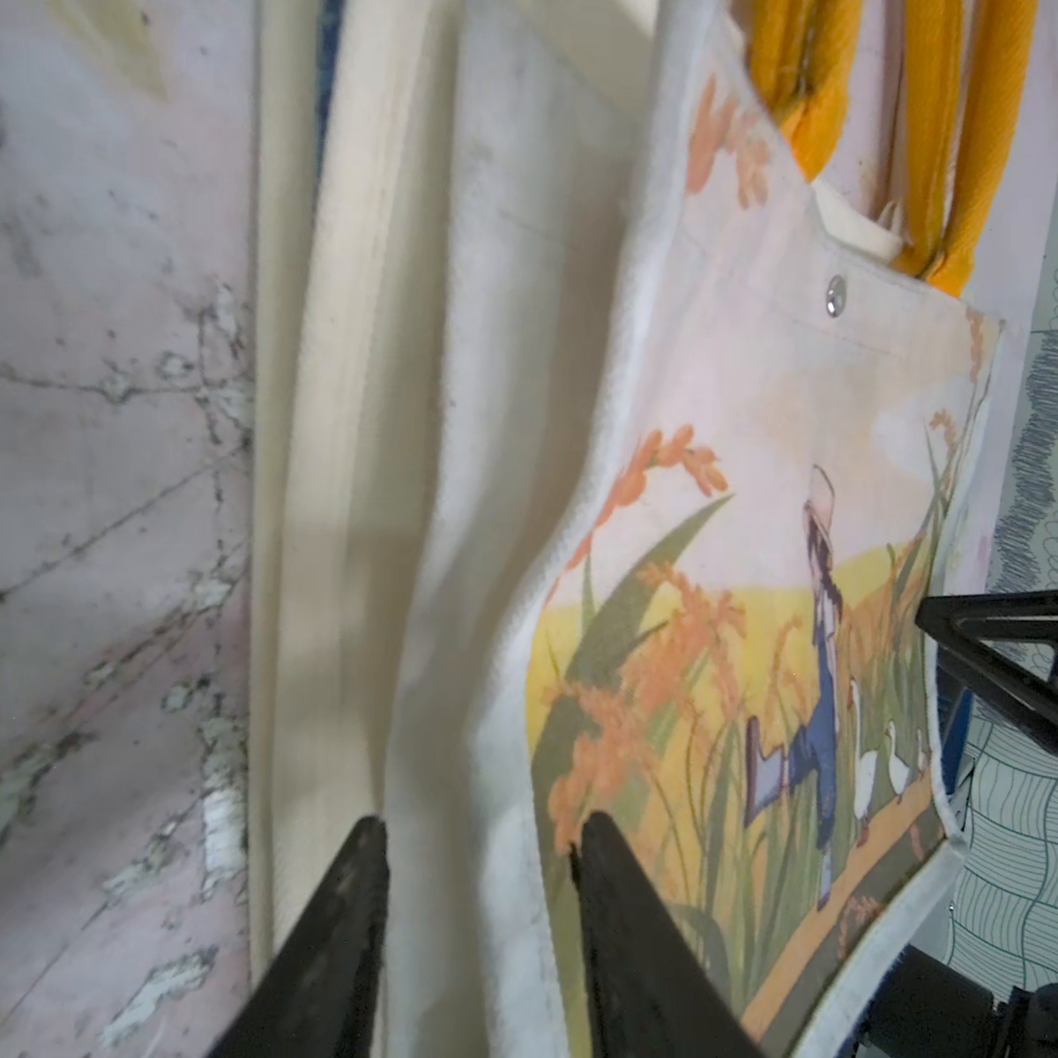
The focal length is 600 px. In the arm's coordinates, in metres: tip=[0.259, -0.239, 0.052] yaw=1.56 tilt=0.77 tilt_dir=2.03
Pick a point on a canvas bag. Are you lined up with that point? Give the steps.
Canvas bag: pixel (622, 556)
Spot straight below the gripper: (397, 776)
Gap right in the image ≈ 0.053 m
Gap up in the image ≈ 0.035 m
Image right, in the arm's axes = (cos(yaw), sin(yaw)) = (cos(1.56), sin(1.56)) = (0.011, 1.000)
Image up, in the arm's axes = (-sin(yaw), cos(yaw)) = (-1.000, 0.011)
Move = gap right * image right + gap up * image up = 0.053 * (0.011, 1.000) + 0.035 * (-1.000, 0.011) = (-0.034, 0.053) m
New position = tip + move = (0.259, -0.239) + (-0.034, 0.053) = (0.225, -0.186) m
Length of the move = sqrt((-0.034)^2 + 0.053^2) = 0.063 m
Lined up (within 0.02 m)? 0.063 >= 0.02, so no
